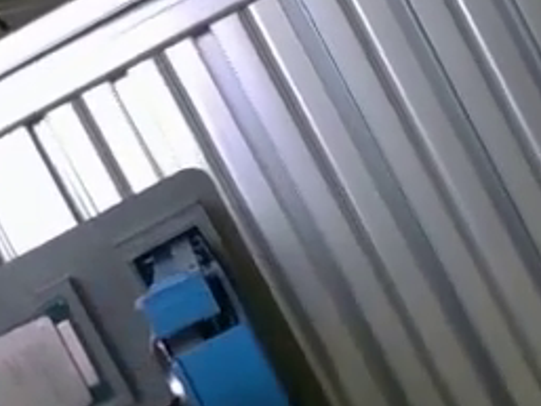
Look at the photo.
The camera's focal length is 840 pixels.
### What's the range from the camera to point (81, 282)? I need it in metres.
0.340 metres

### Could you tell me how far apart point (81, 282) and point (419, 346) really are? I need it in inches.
5.8 inches

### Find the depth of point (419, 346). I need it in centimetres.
37.1 centimetres

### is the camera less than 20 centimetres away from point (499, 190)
No

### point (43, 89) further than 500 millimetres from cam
No

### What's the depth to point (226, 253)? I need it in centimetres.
35.2 centimetres

